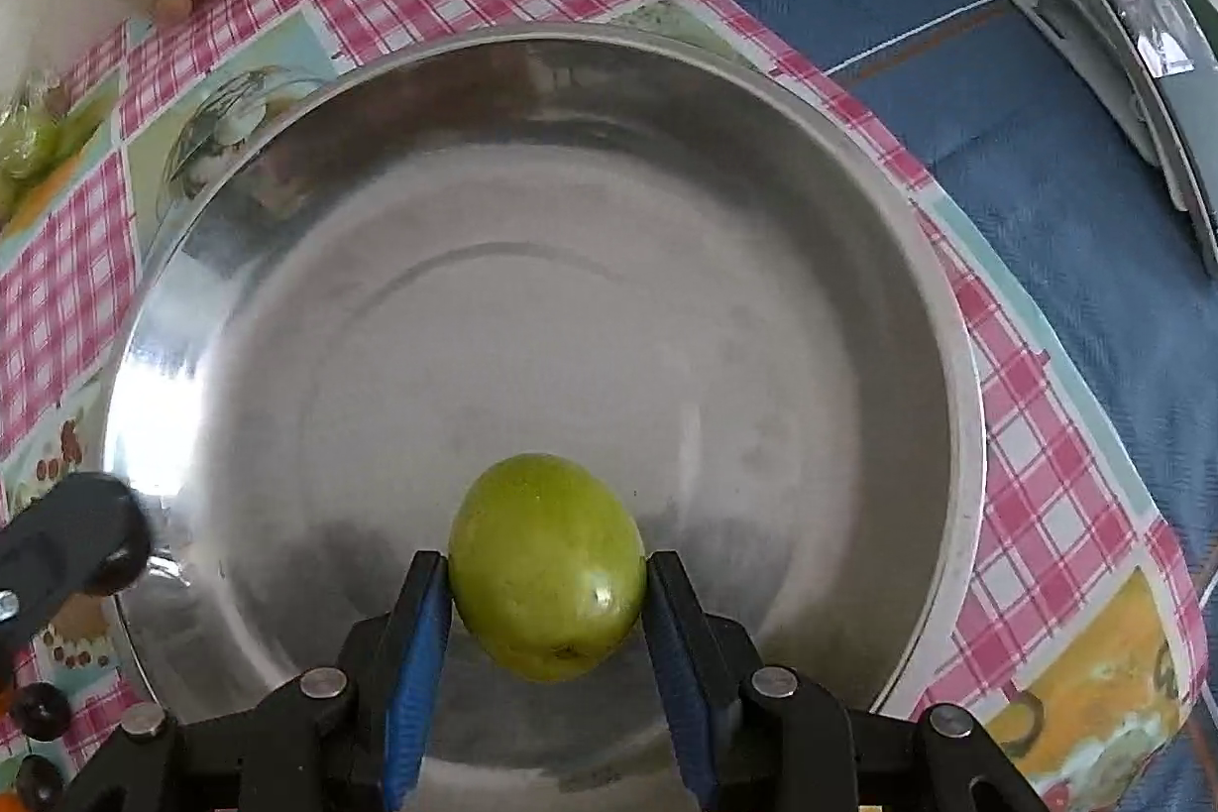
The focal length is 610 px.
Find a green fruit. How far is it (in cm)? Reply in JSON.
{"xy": [545, 547], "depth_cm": 10.4}
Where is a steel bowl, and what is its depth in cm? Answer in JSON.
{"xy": [601, 248], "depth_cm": 16.3}
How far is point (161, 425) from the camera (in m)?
0.163
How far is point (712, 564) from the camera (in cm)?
13.6
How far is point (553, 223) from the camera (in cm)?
16.8
